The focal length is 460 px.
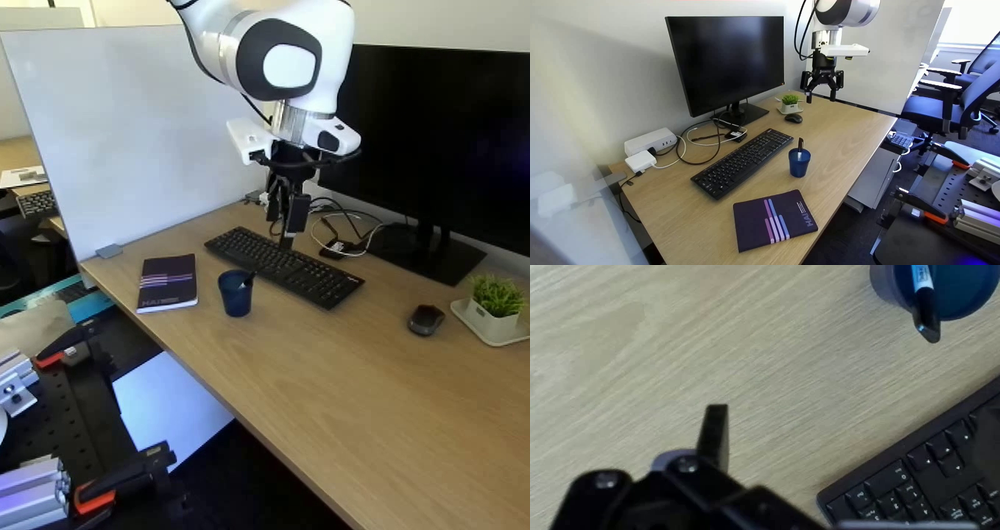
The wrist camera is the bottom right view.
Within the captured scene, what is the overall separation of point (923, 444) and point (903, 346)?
86mm

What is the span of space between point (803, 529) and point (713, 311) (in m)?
0.316

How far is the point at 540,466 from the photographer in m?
0.406

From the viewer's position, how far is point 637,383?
394mm

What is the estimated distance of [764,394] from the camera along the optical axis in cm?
40.3

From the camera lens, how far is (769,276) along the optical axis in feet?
1.245

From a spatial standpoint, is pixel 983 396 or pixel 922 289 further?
pixel 983 396

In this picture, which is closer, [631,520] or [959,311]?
[631,520]

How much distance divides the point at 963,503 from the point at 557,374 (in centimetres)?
37.0

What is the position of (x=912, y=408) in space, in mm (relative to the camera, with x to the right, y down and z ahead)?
(133, 10, 413)

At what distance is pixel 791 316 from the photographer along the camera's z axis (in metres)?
0.388

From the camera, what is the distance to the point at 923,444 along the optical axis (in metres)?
0.402

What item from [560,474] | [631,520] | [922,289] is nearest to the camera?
[631,520]

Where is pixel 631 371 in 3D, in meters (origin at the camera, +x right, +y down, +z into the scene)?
(-0.113, -0.022, 0.391)

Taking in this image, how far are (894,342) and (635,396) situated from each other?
0.230 metres

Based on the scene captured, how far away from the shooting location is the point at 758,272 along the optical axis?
1.241 feet

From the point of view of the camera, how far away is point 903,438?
1.328 ft

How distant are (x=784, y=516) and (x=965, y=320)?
36.4 cm

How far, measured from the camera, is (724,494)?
10.3 cm

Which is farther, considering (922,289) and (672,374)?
(672,374)

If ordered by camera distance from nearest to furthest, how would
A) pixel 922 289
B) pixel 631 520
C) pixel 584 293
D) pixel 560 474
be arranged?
pixel 631 520
pixel 922 289
pixel 584 293
pixel 560 474

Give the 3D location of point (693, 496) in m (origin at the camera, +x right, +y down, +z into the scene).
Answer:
(-0.016, 0.022, 0.105)
